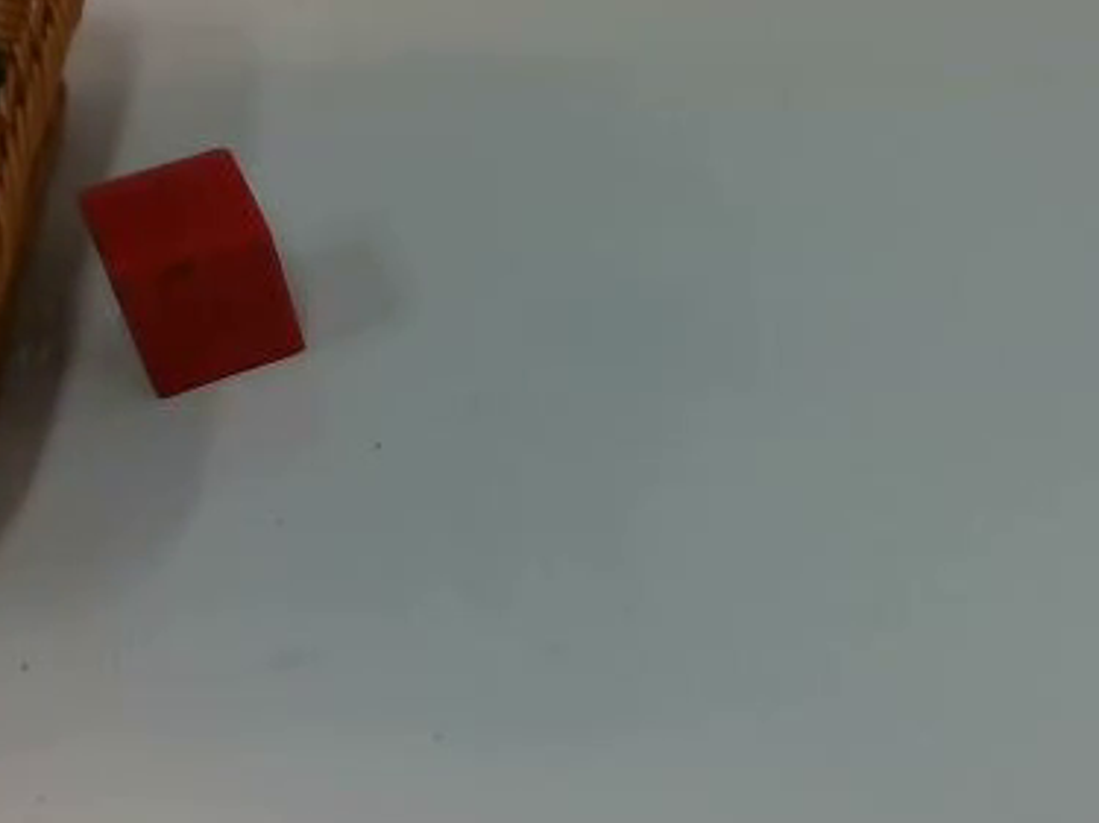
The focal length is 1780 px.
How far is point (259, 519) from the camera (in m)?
0.530
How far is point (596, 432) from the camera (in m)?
0.548
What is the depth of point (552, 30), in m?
0.687
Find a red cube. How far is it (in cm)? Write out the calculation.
Pixel: (197, 270)
Edge pixels: (158, 169), (230, 377)
Apparent size = sqrt((230 - 158)**2 + (377 - 169)**2) = 220 px
Physical size ~ 6.6 cm
Distance from the camera = focal length * physical size / apparent size = 1780 * 6.6 / 220 = 53.4 cm
